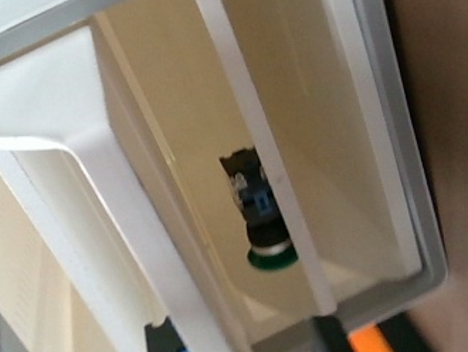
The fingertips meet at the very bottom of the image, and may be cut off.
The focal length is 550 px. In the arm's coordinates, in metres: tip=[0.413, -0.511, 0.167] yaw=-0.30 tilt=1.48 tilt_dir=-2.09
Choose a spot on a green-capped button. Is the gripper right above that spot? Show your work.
Green-capped button: pixel (268, 249)
Going straight down, the gripper lands: right of the image
Offset right in the image ≈ 0.007 m, ignoring height (the point only appears left of the landing spot because of the viewpoint)
Offset up in the image ≈ -0.194 m
Image right, in the arm's axes = (cos(yaw), sin(yaw)) = (cos(-0.30), sin(-0.30)) = (0.955, -0.296)
Image up, in the arm's axes = (-sin(yaw), cos(yaw)) = (0.296, 0.955)
Move = offset right × image right + offset up × image up = 0.007 × (0.955, -0.296) + (-0.194) × (0.296, 0.955) = (-0.051, -0.187) m
New position = tip + move = (0.413, -0.511) + (-0.051, -0.187) = (0.362, -0.698) m
Distance to move = √((-0.051)² + (-0.187)²) = 0.194 m
Lined up (within 0.02 m)? 0.194 ≥ 0.02, so no
